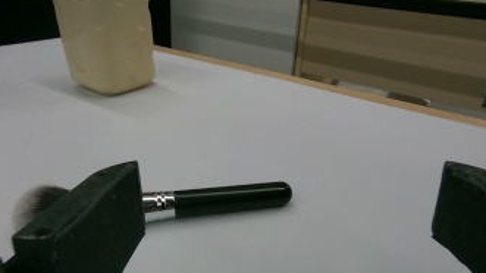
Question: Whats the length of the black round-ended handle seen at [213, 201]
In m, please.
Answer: The overall length of the black round-ended handle seen at [213, 201] works out to 0.077m.

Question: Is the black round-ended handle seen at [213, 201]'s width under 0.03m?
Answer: yes

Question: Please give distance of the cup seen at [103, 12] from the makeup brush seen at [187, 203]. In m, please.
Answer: The cup seen at [103, 12] and the makeup brush seen at [187, 203] sit about 0.244m from each other.

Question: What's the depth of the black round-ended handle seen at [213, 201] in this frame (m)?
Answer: The black round-ended handle seen at [213, 201] lies at roughly 0.206m from the camera.

